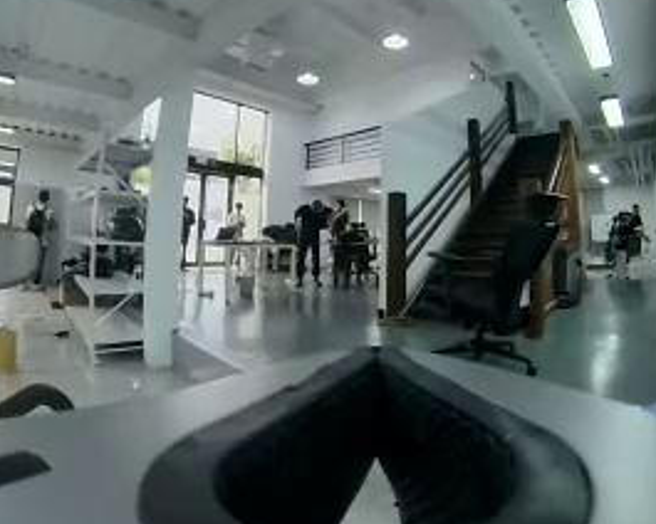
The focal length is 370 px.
In this image, the depth of the surface at x=169, y=63 is roughly 303 cm.
From the viewpoint of this photo, the surface at x=612, y=352 is 216 cm away.
The distance between the lens and the surface at x=328, y=179 is 666 cm.
In this image, the depth of the surface at x=219, y=369 is roughly 256 cm.
Looking through the camera, the surface at x=394, y=317 is about 369 cm away.
Of the surface at x=169, y=243 and the surface at x=587, y=127, the camera is farther from the surface at x=587, y=127.
The distance separating the surface at x=612, y=352 and the surface at x=394, y=317 is roughly 198 cm.
